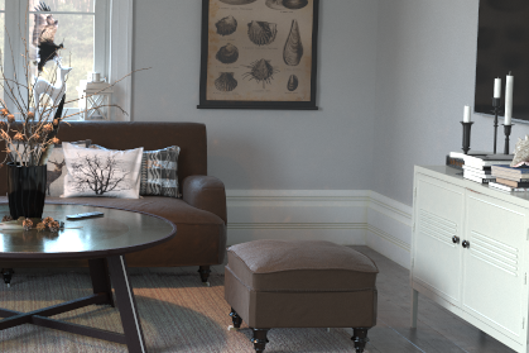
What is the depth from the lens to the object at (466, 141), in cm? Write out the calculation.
Edge pixels: (469, 105), (461, 166)
Actual size across the view ≈ 27.0 cm
Apparent size = sqrt((469 - 461)^2 + (166 - 105)^2) = 62 px
Focal length ≈ 1120 px
Depth = focal length * actual size / apparent size = 1120 * 27.0 / 62 = 487.7 cm
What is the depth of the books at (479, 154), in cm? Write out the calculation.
Edge pixels: (447, 153), (510, 156)
Actual size across the view ≈ 28.4 cm
Apparent size = sqrt((510 - 447)^2 + (156 - 153)^2) = 63 px
Depth = focal length * actual size / apparent size = 1120 * 28.4 / 63 = 504.9 cm
